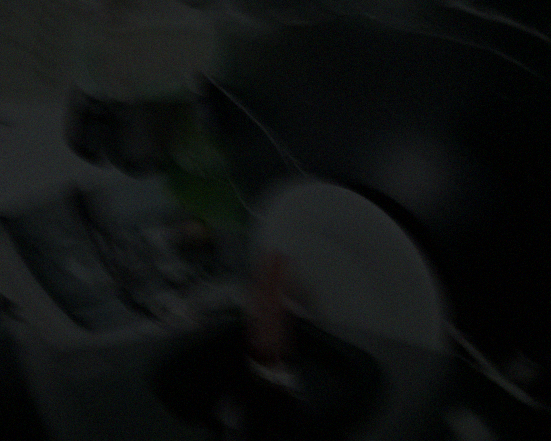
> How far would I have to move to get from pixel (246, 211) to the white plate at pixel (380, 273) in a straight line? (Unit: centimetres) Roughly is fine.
16 centimetres
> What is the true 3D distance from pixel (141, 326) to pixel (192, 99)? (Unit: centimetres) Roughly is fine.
521 centimetres
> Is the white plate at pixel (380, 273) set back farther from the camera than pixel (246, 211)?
no
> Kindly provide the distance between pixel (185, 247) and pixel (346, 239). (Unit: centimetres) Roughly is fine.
390 centimetres
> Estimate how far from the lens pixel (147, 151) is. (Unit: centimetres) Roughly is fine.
52 centimetres
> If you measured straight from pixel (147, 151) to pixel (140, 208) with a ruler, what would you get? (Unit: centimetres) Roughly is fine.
281 centimetres
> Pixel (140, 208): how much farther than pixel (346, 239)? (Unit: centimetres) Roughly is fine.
250 centimetres
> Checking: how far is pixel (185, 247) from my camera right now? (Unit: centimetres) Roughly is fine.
338 centimetres
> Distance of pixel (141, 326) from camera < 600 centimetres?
yes
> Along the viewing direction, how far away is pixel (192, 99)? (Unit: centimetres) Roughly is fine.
68 centimetres
